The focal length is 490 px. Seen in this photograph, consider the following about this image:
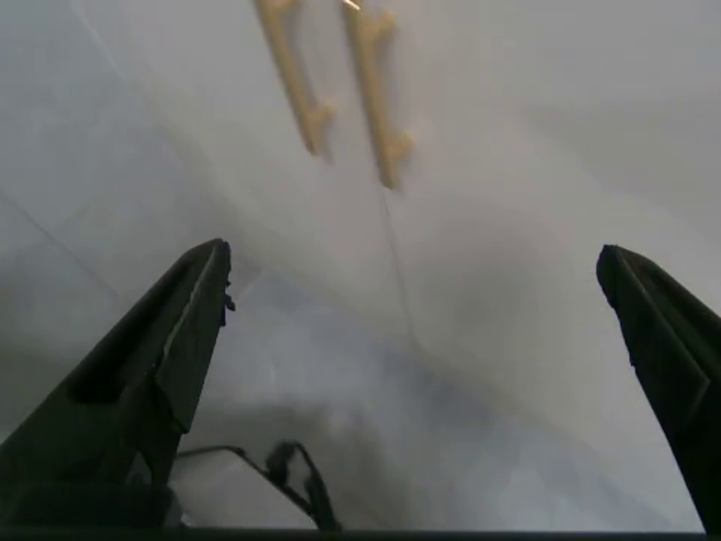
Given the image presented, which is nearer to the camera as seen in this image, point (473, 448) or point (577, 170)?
point (577, 170)

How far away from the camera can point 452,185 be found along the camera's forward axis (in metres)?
0.326

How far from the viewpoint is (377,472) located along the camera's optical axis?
793 millimetres

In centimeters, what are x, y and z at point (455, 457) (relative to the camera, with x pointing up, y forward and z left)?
(-29.6, 76.9, -15.3)

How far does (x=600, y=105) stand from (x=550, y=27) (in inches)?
1.59

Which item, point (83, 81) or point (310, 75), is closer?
point (310, 75)

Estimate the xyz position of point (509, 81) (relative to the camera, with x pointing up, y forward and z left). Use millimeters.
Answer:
(91, 232, -72)

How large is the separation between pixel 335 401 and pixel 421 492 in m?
0.212

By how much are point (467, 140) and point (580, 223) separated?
0.261 ft

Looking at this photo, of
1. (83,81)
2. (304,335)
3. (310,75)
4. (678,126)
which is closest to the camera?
(678,126)

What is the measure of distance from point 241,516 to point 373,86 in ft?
1.941

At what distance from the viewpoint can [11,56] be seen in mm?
556

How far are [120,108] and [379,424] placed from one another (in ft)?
2.015

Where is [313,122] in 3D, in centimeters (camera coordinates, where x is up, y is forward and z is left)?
(11.6, 38.7, 3.6)

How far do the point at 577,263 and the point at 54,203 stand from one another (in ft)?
2.143

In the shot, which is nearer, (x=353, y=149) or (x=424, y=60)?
(x=424, y=60)

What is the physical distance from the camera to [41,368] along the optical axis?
763 millimetres

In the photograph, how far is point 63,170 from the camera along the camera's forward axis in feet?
2.140

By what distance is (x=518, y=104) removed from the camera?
0.239 m

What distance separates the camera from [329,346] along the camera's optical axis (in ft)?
3.057

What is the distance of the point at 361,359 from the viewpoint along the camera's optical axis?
905 millimetres

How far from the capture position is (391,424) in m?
0.825

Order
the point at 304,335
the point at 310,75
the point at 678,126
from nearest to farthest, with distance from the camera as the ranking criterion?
1. the point at 678,126
2. the point at 310,75
3. the point at 304,335
